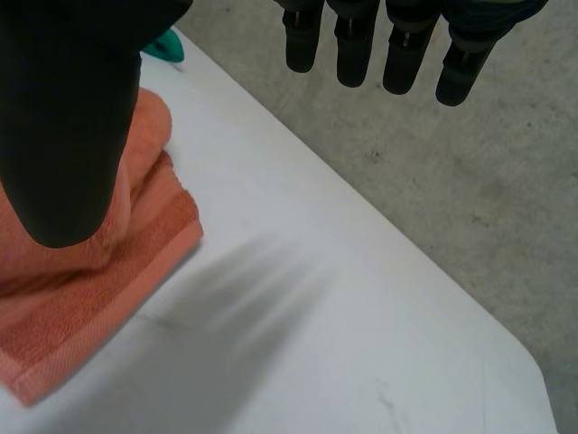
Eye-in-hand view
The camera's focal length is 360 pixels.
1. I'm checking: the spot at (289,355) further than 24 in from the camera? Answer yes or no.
No
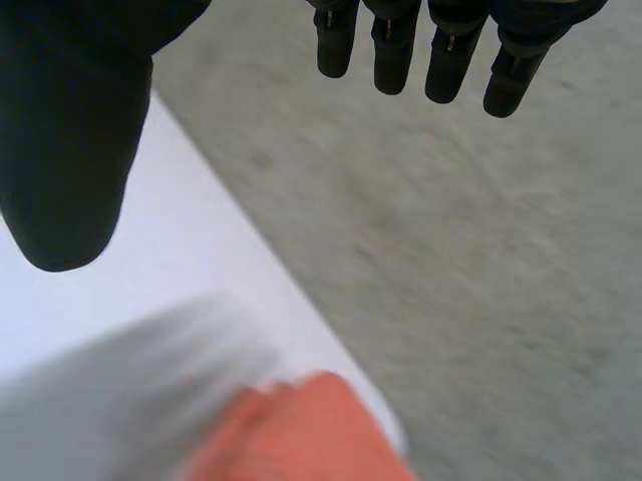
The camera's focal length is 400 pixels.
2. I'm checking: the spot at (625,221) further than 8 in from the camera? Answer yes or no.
Yes
